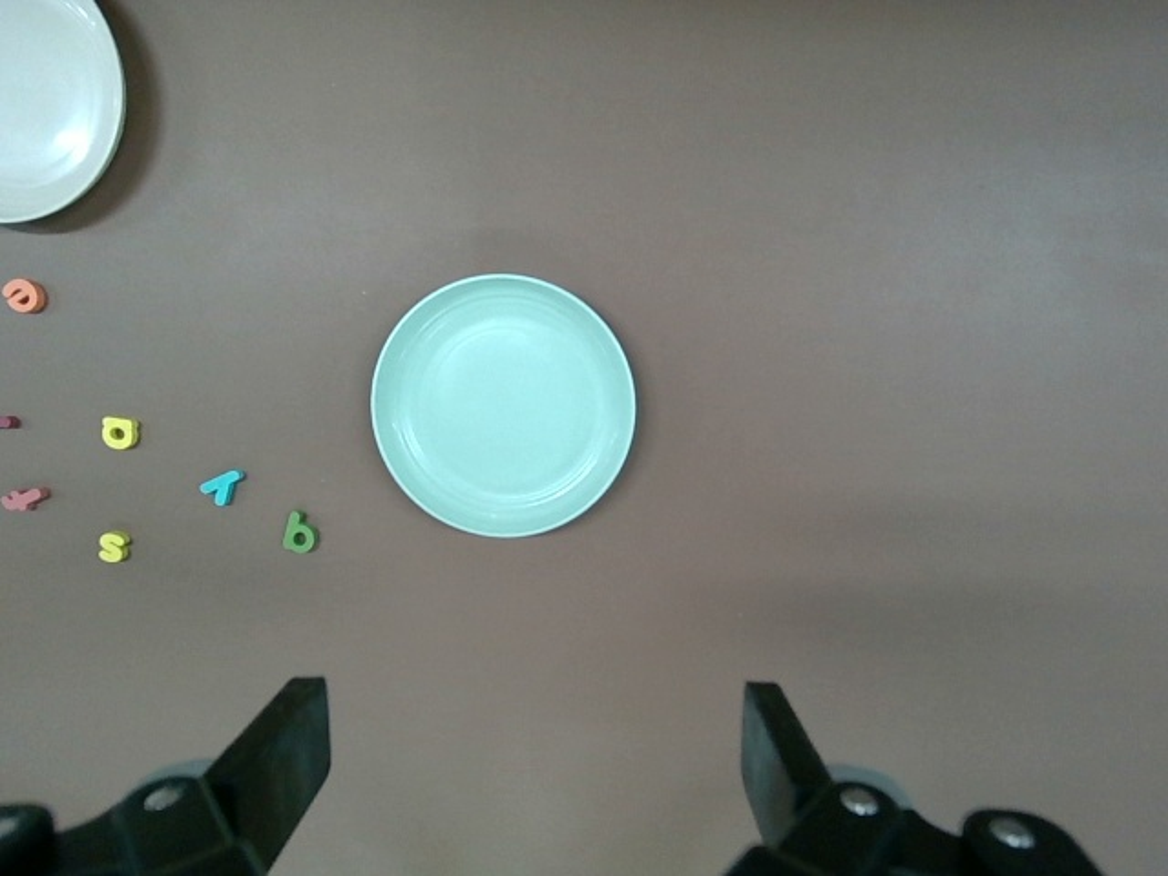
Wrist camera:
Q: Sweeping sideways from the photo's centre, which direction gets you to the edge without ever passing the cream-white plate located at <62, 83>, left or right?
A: right
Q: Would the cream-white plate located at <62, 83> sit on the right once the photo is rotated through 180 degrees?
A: yes
